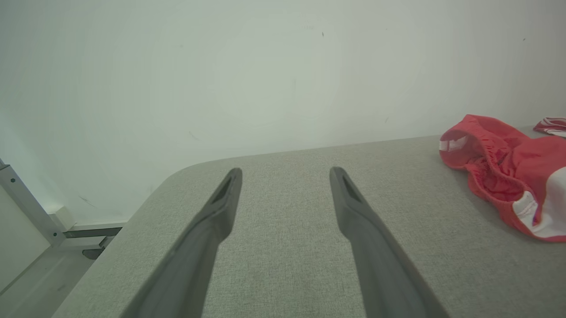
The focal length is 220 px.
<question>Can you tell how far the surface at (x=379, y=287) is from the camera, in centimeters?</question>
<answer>approx. 6.1 centimeters</answer>
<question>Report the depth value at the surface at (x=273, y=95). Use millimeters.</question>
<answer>approx. 612 millimeters</answer>
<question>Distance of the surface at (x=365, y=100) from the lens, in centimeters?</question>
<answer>approx. 62.2 centimeters</answer>
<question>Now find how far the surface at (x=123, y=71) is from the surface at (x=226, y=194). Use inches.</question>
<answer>approx. 27.9 inches</answer>
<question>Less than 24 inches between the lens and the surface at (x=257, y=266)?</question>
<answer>yep</answer>
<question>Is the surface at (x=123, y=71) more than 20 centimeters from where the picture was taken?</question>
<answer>yep</answer>
